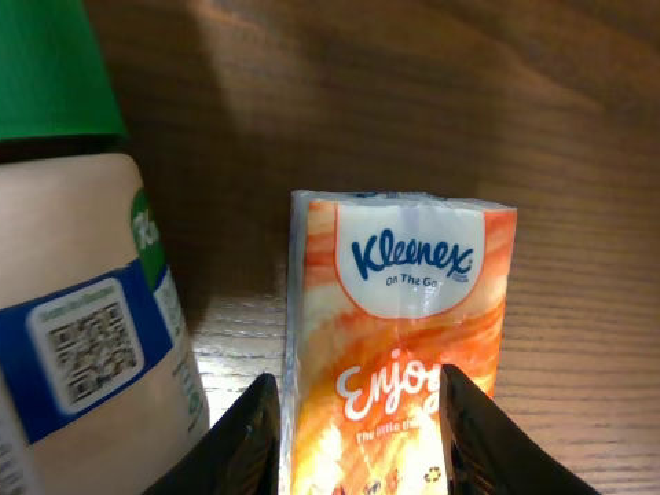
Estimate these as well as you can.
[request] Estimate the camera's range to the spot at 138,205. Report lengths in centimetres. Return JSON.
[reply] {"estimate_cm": 7.6}
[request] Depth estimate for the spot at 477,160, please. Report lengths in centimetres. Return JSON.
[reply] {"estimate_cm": 12.6}
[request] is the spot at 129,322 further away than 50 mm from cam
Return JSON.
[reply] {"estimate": true}
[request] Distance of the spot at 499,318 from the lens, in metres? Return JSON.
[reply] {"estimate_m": 0.105}
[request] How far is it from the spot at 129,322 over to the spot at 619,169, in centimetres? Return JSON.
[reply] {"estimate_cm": 14.3}
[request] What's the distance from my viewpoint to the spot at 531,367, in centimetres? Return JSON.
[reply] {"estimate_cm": 14.2}
